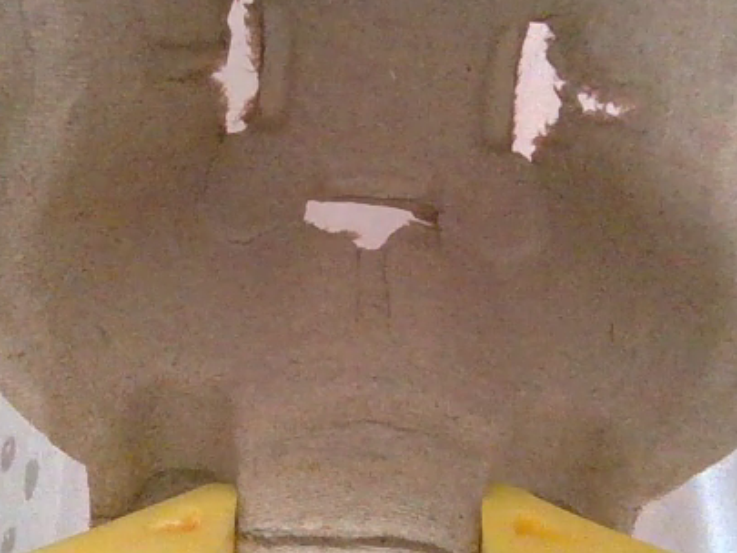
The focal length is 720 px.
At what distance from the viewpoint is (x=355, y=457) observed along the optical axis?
0.274 ft

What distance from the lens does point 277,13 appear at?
89mm

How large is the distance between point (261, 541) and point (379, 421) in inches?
0.76

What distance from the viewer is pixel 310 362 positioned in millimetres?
86

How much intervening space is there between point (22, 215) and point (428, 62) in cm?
5.2

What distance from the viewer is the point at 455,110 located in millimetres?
92

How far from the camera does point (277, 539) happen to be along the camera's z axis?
83mm

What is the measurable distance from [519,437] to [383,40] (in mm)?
53

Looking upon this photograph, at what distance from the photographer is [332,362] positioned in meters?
0.085

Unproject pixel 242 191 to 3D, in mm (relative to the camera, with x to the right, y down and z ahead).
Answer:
(-17, -11, 94)

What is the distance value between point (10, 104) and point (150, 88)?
0.016 m

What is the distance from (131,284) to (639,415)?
65 mm

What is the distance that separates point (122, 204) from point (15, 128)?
15 mm

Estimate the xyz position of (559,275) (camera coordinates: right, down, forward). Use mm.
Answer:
(25, 0, 95)

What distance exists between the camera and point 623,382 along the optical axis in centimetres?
9.2

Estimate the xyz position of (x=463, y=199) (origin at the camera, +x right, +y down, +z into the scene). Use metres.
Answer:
(0.012, -0.010, 0.095)

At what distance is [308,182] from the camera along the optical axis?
9.5 cm

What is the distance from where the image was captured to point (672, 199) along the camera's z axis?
0.276ft
